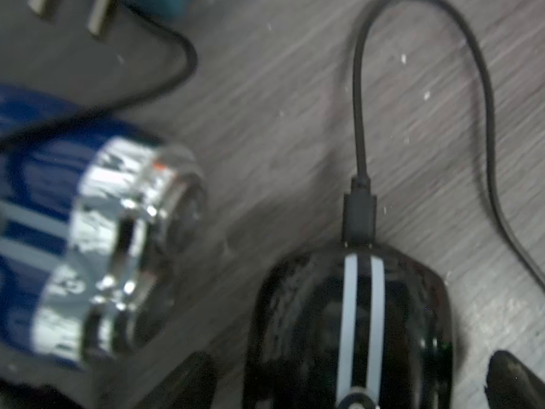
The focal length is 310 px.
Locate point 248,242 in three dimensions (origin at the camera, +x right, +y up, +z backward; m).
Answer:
(-0.007, -0.011, -0.104)

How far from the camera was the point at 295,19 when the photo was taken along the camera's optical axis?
0.336 feet

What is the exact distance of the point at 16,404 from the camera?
0.297 feet

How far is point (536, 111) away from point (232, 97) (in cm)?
10.4

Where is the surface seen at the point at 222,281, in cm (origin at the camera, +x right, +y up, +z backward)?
(-1.4, -2.3, -10.5)

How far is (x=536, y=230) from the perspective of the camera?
0.297ft

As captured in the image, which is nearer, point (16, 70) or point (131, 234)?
point (131, 234)

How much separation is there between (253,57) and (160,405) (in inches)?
3.71

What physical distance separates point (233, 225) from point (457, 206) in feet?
0.245

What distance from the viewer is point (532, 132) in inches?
3.57

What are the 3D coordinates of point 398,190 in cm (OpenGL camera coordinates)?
(4.2, 0.4, -9.8)

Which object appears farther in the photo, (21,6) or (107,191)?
(21,6)

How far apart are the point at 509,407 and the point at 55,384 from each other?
12.9 centimetres

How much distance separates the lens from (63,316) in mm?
76

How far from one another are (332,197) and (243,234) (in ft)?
0.101

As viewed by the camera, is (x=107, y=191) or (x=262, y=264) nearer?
(x=107, y=191)

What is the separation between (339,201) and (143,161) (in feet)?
0.182

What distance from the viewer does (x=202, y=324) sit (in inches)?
4.18

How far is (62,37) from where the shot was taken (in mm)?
112

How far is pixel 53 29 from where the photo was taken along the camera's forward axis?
0.112 m

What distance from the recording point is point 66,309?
0.076 metres
